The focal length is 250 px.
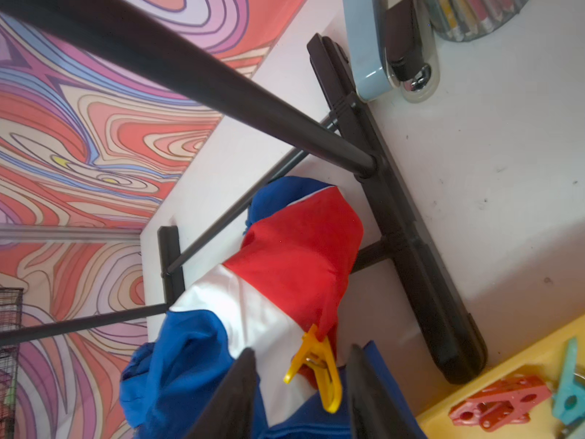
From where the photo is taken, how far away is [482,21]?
212 mm

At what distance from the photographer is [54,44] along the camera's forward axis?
0.40m

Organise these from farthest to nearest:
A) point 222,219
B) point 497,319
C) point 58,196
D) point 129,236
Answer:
1. point 129,236
2. point 58,196
3. point 222,219
4. point 497,319

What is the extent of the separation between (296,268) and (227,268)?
0.193ft

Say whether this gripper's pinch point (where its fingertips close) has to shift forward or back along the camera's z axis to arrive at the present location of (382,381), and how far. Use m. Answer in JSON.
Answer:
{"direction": "back", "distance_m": 0.021}

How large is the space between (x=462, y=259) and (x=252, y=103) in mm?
221

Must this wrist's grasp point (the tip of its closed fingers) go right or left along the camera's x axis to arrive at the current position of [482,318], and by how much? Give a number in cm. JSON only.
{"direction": "right", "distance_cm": 16.3}

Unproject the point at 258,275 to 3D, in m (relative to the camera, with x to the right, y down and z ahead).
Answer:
(-0.025, 0.039, 0.184)

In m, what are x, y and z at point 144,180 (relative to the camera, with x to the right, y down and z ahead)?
(-0.409, -0.102, 0.700)

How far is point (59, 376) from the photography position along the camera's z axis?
2.181ft

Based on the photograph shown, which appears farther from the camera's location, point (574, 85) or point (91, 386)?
point (91, 386)

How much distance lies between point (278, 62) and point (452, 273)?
1.333 ft

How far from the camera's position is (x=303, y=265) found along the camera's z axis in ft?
0.58

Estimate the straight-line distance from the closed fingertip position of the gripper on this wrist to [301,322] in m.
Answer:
0.07

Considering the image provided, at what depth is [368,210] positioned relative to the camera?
0.29m

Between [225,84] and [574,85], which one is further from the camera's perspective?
[574,85]

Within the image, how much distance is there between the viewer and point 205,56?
0.12 metres

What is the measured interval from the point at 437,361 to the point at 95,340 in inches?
35.54

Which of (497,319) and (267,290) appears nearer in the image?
(267,290)

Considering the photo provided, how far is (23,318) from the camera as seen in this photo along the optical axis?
0.67m

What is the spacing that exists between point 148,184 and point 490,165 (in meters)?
0.78

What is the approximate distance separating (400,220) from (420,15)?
185 mm

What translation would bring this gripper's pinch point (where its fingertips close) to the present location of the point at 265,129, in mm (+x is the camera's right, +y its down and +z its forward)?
(-21, -103, 58)

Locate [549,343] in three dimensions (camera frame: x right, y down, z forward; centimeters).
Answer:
(17.1, 7.7, 15.5)

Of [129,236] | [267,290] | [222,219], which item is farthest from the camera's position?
[129,236]

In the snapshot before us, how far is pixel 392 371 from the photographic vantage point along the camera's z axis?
0.26m

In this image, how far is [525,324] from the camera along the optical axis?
191 millimetres
